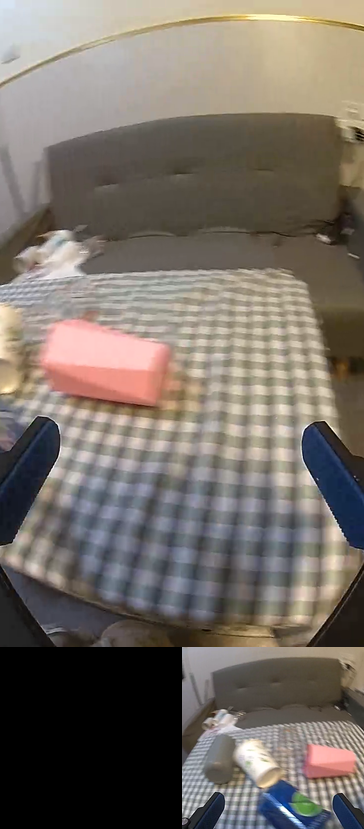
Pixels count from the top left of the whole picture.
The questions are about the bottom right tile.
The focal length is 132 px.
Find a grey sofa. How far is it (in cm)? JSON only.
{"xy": [279, 695], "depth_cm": 102.0}
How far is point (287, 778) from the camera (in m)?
0.268
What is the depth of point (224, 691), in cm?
100.2
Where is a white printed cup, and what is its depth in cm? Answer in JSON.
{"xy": [256, 765], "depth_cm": 23.1}
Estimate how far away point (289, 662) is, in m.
0.869
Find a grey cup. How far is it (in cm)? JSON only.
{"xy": [220, 758], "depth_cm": 24.5}
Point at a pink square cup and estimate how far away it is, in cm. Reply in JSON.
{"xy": [329, 764], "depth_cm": 22.4}
